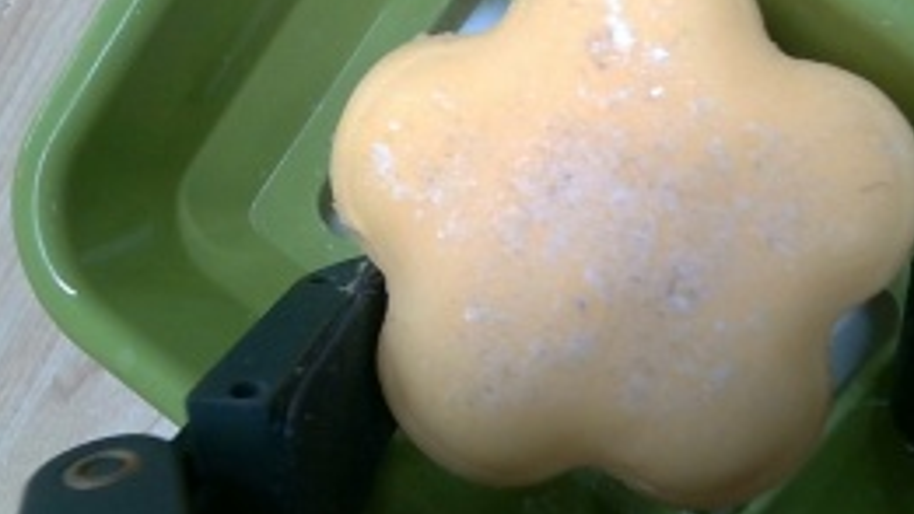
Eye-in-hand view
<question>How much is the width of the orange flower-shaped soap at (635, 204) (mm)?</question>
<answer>approximately 57 millimeters</answer>
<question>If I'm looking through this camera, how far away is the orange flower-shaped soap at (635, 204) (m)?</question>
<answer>approximately 0.070 meters</answer>
